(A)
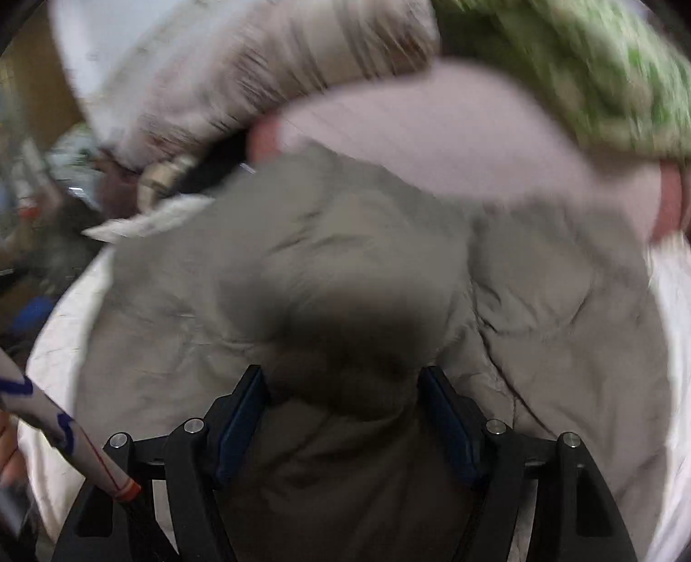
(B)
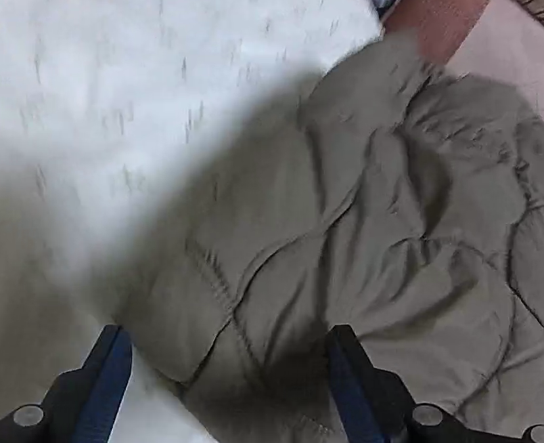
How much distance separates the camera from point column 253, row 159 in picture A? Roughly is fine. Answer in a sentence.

The camera is separated from point column 253, row 159 in picture A by 0.46 m.

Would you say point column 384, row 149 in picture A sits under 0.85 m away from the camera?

yes

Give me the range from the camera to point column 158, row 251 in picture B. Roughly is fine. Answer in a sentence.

The picture puts point column 158, row 251 in picture B at a depth of 0.21 m.

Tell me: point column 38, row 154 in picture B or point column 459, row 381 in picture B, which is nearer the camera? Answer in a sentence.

Of point column 38, row 154 in picture B and point column 459, row 381 in picture B, the camera is closer to point column 459, row 381 in picture B.

